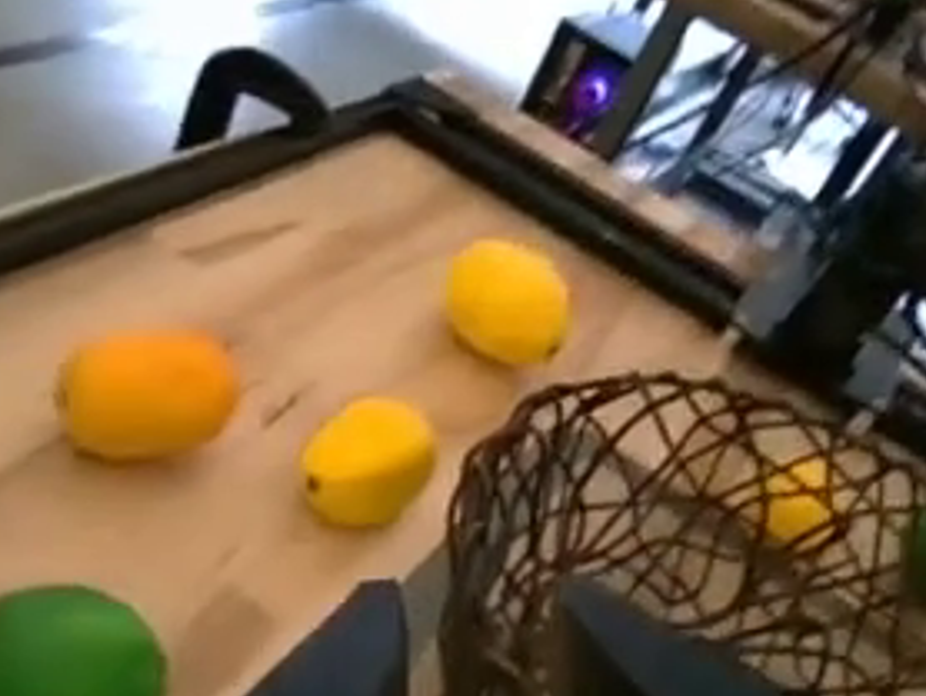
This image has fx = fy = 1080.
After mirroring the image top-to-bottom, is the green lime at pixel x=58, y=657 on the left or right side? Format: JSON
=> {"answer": "left"}
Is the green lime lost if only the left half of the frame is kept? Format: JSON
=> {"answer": "no"}
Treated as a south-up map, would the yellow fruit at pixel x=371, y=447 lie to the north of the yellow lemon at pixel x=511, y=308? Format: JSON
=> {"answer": "yes"}
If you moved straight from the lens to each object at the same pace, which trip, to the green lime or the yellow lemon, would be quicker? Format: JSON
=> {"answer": "the green lime"}
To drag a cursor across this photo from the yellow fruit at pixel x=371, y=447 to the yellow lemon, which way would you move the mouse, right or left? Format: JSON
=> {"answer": "right"}
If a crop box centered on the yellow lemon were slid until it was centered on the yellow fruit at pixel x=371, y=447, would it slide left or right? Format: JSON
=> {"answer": "left"}
